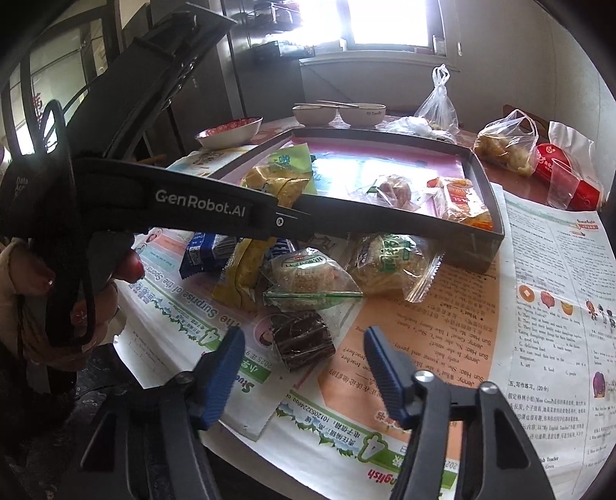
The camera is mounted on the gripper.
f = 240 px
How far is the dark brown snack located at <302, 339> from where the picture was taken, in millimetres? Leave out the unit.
116
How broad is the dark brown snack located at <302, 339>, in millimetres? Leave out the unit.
29
